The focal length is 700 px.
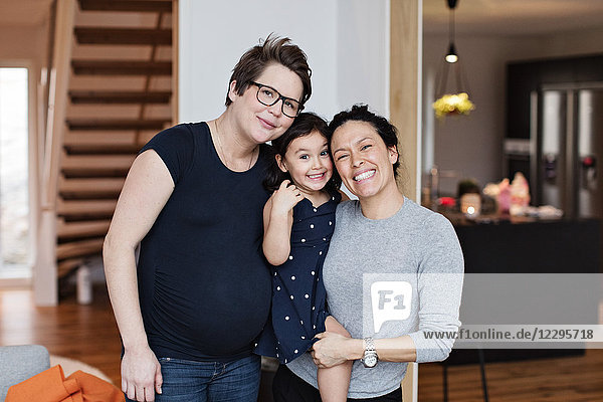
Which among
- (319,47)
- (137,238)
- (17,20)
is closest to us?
(137,238)

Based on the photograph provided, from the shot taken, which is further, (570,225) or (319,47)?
(570,225)

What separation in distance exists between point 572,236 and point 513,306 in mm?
694

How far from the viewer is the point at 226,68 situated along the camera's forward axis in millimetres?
3008

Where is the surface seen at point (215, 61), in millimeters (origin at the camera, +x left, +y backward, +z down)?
(366, -2996, -593)

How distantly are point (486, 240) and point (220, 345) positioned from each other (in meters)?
3.09

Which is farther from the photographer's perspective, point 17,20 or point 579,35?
point 579,35

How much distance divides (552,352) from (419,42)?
9.97ft

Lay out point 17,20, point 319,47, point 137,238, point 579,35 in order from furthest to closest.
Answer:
point 579,35
point 17,20
point 319,47
point 137,238

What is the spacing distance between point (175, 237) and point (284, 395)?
0.58 m

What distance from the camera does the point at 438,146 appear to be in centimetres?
915

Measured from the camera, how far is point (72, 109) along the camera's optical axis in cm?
687

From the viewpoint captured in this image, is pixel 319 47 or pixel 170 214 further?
pixel 319 47

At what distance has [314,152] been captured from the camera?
78.3 inches

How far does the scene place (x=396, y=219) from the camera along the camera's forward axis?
1865 millimetres

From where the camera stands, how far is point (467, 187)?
18.4 ft

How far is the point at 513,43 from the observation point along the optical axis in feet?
30.4

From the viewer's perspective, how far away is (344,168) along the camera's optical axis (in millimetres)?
1878

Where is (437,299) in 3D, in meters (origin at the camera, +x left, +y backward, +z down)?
(-0.34, -1.75, 0.25)

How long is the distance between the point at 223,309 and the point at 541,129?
7.02 m

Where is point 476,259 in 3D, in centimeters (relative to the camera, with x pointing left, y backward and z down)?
(-117, -468, 39)

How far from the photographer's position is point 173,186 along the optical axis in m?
1.81

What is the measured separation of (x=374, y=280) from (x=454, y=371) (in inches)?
119
